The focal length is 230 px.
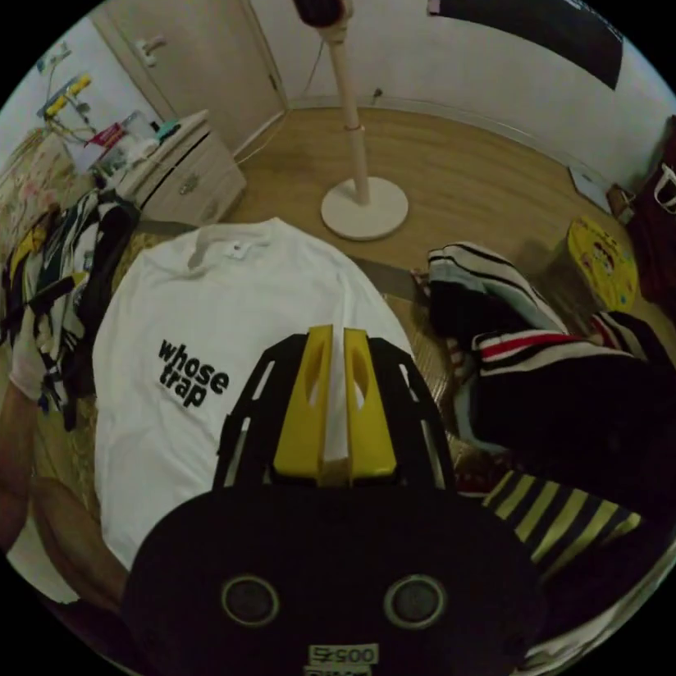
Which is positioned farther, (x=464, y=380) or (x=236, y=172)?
(x=236, y=172)

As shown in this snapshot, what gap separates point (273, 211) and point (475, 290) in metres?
1.03

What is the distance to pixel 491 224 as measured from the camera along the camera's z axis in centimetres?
78.3

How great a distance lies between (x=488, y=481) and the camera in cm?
20.7

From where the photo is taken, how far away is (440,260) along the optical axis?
0.24 metres

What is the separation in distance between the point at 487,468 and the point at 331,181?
3.928ft

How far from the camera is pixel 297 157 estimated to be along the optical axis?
1.06 m

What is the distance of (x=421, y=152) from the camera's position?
94.2 cm

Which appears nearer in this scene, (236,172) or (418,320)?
(418,320)

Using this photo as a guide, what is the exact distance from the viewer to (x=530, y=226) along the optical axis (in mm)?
751

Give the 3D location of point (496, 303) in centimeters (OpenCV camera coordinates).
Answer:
(17.0, -3.6, 20.9)

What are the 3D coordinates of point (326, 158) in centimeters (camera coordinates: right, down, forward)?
(-6.2, -96.5, 101.9)

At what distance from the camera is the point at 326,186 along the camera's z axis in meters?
0.96

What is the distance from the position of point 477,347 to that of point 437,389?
0.07 m

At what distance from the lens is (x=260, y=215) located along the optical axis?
97.6 cm

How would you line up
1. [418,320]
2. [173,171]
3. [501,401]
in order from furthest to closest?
[173,171] > [418,320] > [501,401]

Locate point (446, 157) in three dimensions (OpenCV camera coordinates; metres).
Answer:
(0.571, -0.950, 0.909)

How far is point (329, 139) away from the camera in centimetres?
107.3

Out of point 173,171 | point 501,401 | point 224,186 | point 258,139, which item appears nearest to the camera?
point 501,401

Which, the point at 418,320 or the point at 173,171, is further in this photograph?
the point at 173,171

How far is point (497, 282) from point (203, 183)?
43.19 inches

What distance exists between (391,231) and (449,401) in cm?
75.8

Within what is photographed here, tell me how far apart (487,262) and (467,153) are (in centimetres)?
126.2
